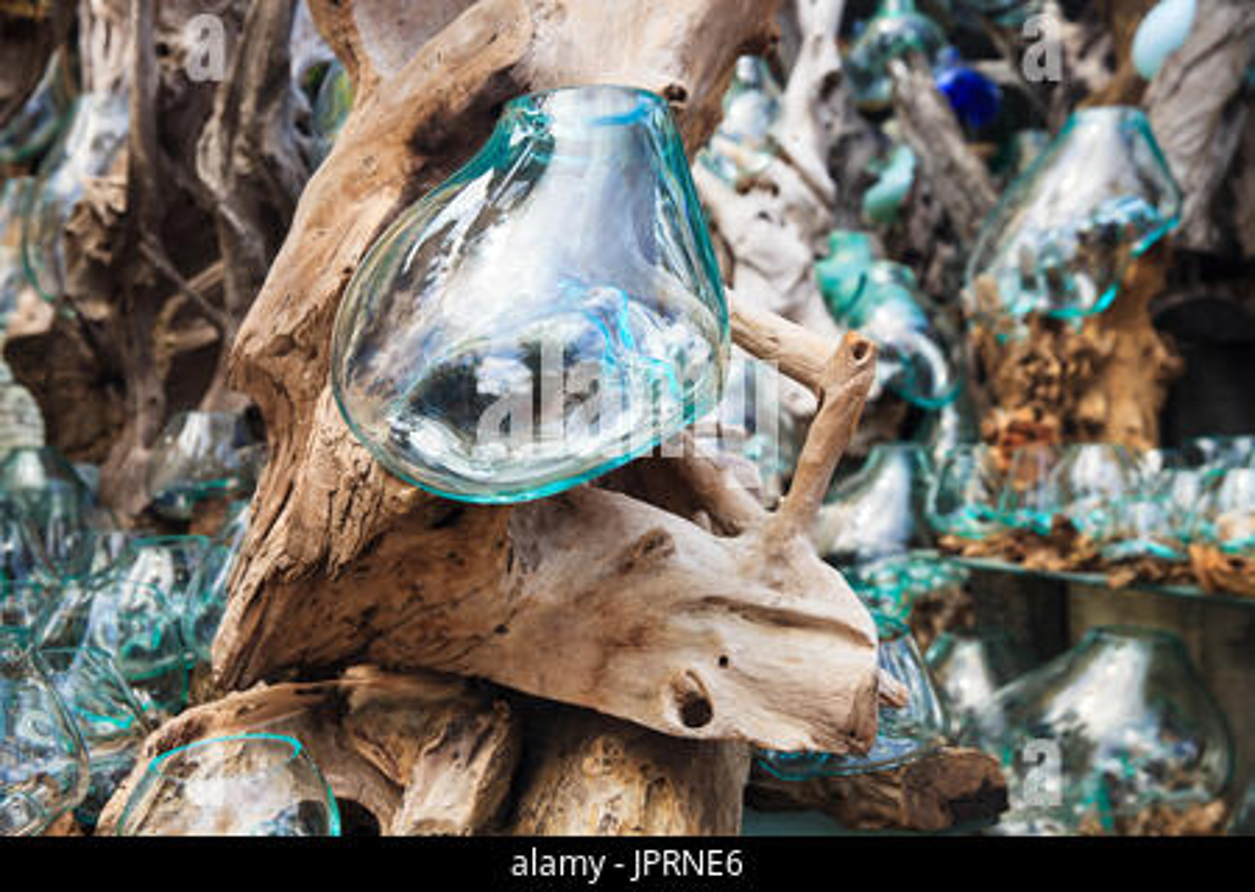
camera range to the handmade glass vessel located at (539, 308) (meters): 0.757
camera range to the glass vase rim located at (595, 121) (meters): 0.791
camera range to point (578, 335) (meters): 0.754
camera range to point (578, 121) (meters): 0.794
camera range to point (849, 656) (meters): 0.883
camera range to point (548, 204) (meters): 0.776
